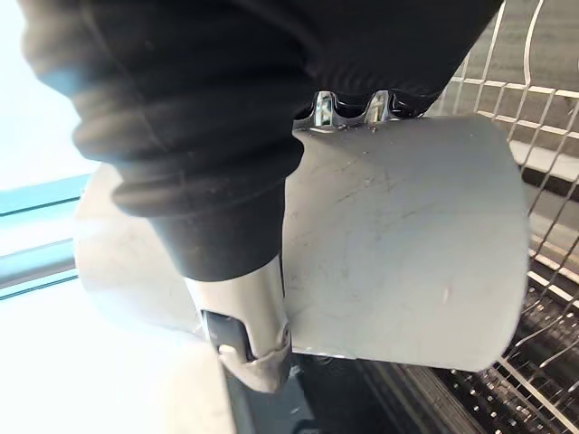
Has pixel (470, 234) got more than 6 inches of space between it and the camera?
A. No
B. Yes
A

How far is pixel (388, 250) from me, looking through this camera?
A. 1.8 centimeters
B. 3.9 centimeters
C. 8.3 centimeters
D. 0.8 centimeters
C

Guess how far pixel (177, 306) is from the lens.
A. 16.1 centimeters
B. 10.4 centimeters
B

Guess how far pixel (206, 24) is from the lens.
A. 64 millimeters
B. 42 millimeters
B

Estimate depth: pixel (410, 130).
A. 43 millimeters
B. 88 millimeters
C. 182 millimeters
B

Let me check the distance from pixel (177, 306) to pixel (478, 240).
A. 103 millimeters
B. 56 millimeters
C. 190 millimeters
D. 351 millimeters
A

